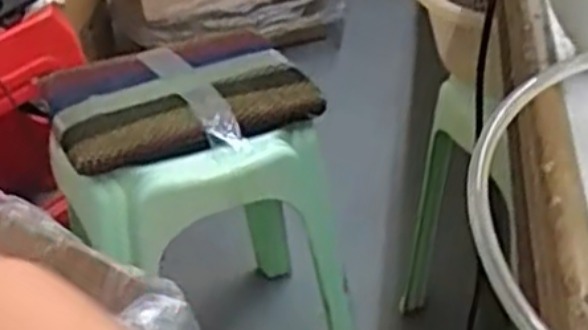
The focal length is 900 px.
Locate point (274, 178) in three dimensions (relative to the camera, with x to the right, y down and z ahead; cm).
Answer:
(-2.1, 1.4, 99.2)

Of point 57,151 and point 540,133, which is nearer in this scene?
point 540,133

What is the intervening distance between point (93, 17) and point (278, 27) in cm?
45.4

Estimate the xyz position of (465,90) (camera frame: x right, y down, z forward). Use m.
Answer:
(0.214, -0.093, 1.140)

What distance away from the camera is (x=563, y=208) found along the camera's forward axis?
405 mm

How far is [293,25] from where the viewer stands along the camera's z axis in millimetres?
2213

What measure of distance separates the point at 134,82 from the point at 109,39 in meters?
1.082

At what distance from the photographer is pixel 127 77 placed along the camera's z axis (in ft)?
3.750

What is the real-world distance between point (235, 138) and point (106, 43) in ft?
3.997

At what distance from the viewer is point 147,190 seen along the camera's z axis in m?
1.012

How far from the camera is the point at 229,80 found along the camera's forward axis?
42.76 inches

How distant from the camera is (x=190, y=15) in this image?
2034 millimetres

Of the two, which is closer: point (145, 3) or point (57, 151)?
point (57, 151)

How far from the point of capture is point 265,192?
994 mm

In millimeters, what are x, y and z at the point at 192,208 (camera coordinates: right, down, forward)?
(-114, 49, 1009)

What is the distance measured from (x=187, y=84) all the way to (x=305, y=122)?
150 millimetres

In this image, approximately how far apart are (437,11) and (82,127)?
43.6cm

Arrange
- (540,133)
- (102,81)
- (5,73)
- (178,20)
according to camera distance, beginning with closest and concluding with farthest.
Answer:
(540,133) < (102,81) < (5,73) < (178,20)

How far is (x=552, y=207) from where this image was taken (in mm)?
410

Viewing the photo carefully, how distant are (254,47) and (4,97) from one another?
405 millimetres

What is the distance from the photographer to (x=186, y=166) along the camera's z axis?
3.301 ft

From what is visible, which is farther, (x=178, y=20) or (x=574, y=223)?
(x=178, y=20)

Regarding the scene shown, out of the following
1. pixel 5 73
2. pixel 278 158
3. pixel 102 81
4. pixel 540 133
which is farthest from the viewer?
pixel 5 73
